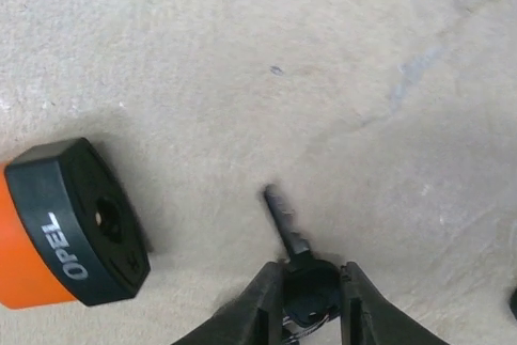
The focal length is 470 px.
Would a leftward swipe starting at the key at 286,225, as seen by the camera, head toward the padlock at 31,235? yes
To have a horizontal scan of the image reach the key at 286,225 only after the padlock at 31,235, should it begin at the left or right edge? left
